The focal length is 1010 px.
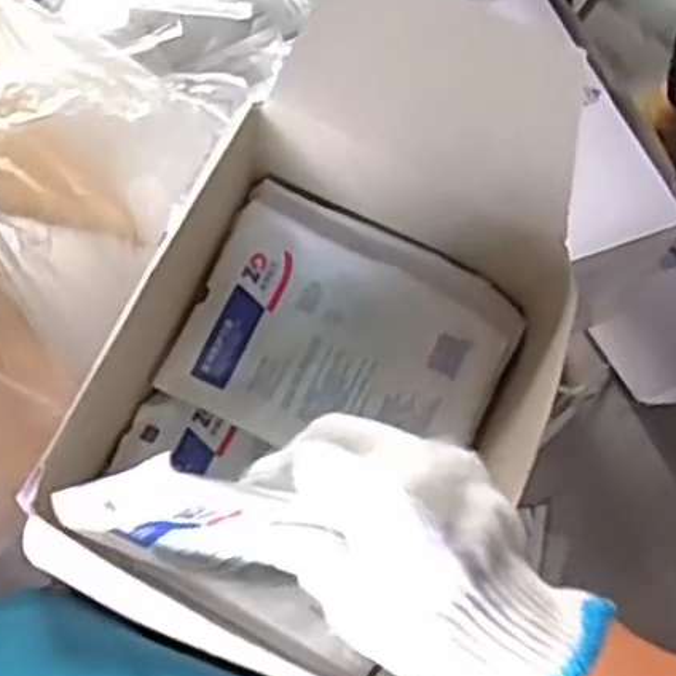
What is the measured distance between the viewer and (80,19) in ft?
3.461

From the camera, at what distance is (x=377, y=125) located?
1.968 feet

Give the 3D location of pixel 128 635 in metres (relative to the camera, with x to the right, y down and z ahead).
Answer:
(-0.104, 0.146, 0.506)

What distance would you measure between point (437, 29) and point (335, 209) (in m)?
0.128

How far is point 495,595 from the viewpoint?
41.4cm

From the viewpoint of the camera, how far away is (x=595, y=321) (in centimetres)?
111.7

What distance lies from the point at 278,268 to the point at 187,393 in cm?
9.4

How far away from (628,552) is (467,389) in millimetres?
570

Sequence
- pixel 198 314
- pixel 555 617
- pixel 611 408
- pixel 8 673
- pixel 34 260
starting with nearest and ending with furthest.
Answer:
pixel 555 617 → pixel 8 673 → pixel 34 260 → pixel 198 314 → pixel 611 408

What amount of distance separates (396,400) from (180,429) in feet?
0.428

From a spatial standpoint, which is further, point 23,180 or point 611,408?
point 611,408

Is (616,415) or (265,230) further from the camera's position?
(616,415)

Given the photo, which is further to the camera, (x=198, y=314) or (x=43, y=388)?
(x=198, y=314)

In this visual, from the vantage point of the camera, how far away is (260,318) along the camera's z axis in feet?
2.022

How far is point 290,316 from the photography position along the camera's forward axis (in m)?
0.620

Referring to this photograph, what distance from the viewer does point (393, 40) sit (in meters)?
0.583

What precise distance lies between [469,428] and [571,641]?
0.223 m

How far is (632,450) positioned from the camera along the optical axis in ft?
3.658

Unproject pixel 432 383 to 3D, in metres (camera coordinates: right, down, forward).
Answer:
(0.056, 0.027, 0.621)

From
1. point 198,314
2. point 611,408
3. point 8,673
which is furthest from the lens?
point 611,408

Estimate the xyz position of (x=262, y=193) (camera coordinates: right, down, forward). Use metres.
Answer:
(-0.049, -0.093, 0.642)

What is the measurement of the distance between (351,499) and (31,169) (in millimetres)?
277

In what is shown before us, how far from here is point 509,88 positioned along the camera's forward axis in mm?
565
